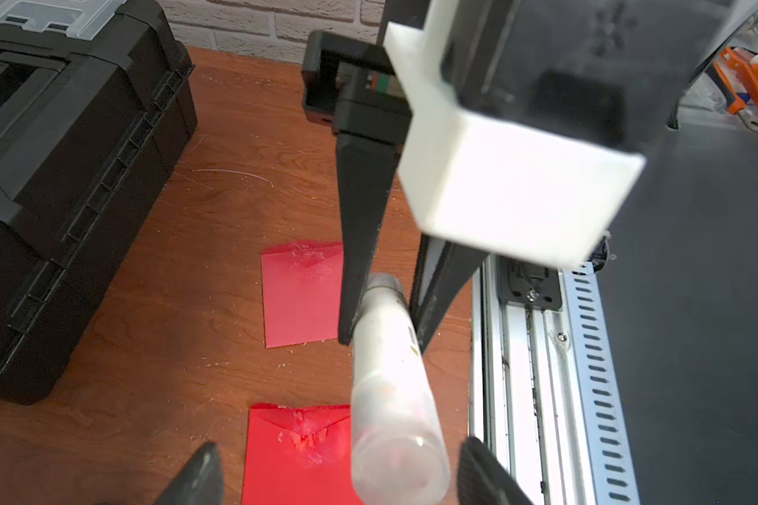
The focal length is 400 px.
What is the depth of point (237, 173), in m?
0.551
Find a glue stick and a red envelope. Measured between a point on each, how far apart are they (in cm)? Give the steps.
Glue stick: pixel (401, 467), depth ~ 10.4 cm
Red envelope: pixel (300, 266), depth ~ 48.1 cm
Offset across the image ~ 7.0 cm
Depth offset = 48.1 - 10.4 = 37.7 cm
Distance = sqrt(offset across the image**2 + depth offset**2) = sqrt(7.0**2 + 37.7**2) = 38.3 cm
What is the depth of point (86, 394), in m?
0.401
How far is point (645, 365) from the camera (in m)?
0.415
